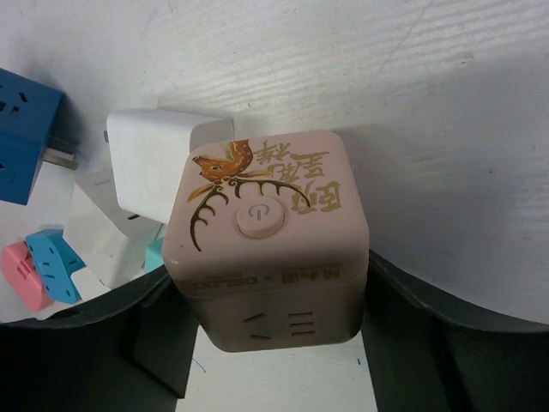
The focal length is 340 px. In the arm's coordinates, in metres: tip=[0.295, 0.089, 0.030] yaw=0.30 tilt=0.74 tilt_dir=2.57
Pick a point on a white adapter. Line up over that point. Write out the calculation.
White adapter: at (151, 142)
Going straight down, the gripper lands at: (301, 235)
Gap right in the picture ~ -0.059 m
Gap up in the picture ~ 0.046 m
Picture right, in the arm's axes = (cos(yaw), sin(yaw)) = (cos(0.30), sin(0.30)) = (0.955, 0.296)
Picture up, in the arm's axes = (-sin(yaw), cos(yaw)) = (-0.296, 0.955)
Move = gap right * picture right + gap up * picture up = -0.059 * (0.955, 0.296) + 0.046 * (-0.296, 0.955) = (-0.070, 0.026) m
New position = tip + move = (0.295, 0.089) + (-0.070, 0.026) = (0.225, 0.115) m
Length of the move = sqrt((-0.070)**2 + 0.026**2) = 0.075 m
Lined up before the move (within 0.02 m)? 0.075 >= 0.02, so no
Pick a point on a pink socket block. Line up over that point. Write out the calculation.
Pink socket block: at (18, 268)
Going straight down, the gripper lands at: (301, 235)
Gap right in the picture ~ -0.296 m
Gap up in the picture ~ -0.093 m
Picture right, in the arm's axes = (cos(yaw), sin(yaw)) = (cos(0.30), sin(0.30)) = (0.955, 0.296)
Picture up, in the arm's axes = (-sin(yaw), cos(yaw)) = (-0.296, 0.955)
Move = gap right * picture right + gap up * picture up = -0.296 * (0.955, 0.296) + (-0.093) * (-0.296, 0.955) = (-0.255, -0.176) m
New position = tip + move = (0.295, 0.089) + (-0.255, -0.176) = (0.040, -0.087) m
Length of the move = sqrt((-0.255)**2 + (-0.176)**2) = 0.310 m
Lined up before the move (within 0.02 m)? 0.310 >= 0.02, so no
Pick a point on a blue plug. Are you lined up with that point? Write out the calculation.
Blue plug: at (29, 103)
Going straight down, the gripper lands at: (301, 235)
Gap right in the picture ~ -0.166 m
Gap up in the picture ~ 0.061 m
Picture right, in the arm's axes = (cos(yaw), sin(yaw)) = (cos(0.30), sin(0.30)) = (0.955, 0.296)
Picture up, in the arm's axes = (-sin(yaw), cos(yaw)) = (-0.296, 0.955)
Move = gap right * picture right + gap up * picture up = -0.166 * (0.955, 0.296) + 0.061 * (-0.296, 0.955) = (-0.177, 0.009) m
New position = tip + move = (0.295, 0.089) + (-0.177, 0.009) = (0.118, 0.098) m
Length of the move = sqrt((-0.177)**2 + 0.009**2) = 0.177 m
Lined up (within 0.02 m)? 0.177 >= 0.02, so no
